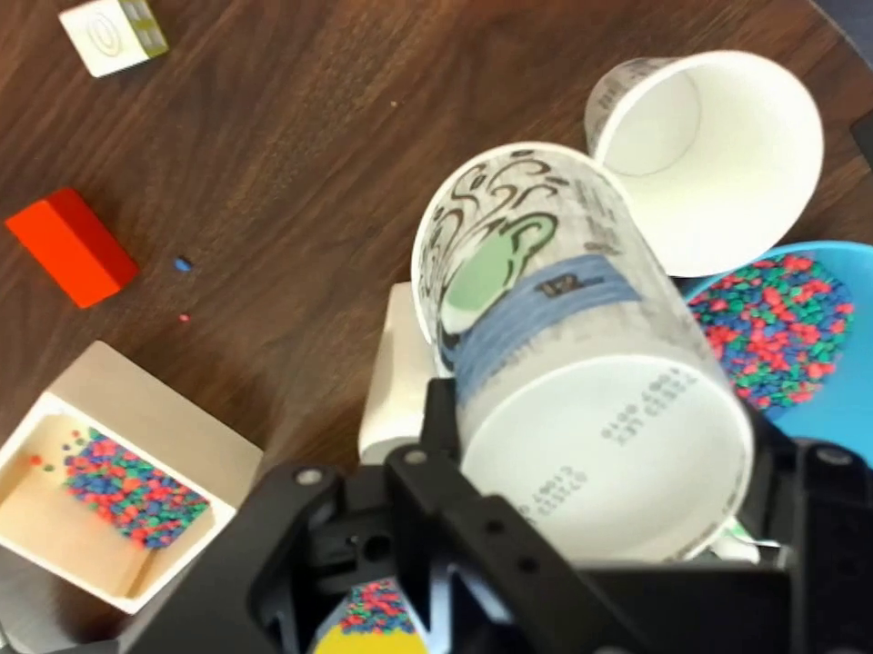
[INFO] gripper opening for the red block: 3.9 cm
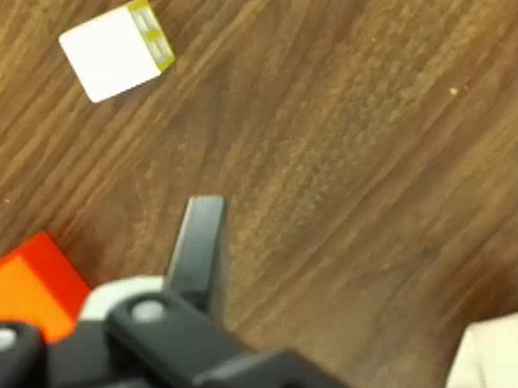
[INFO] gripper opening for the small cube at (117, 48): 3.9 cm
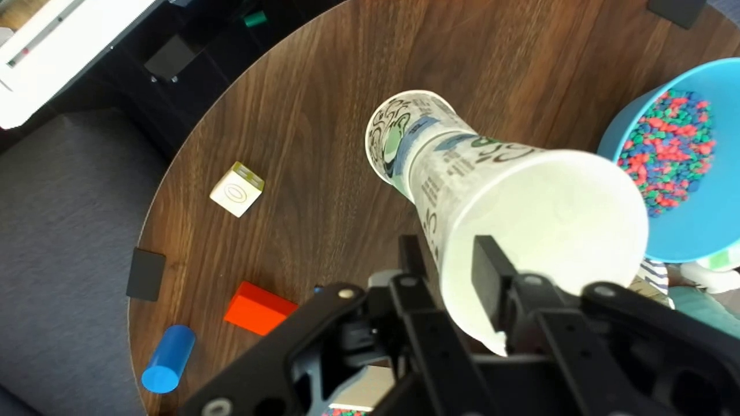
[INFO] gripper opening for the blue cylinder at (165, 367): 3.1 cm
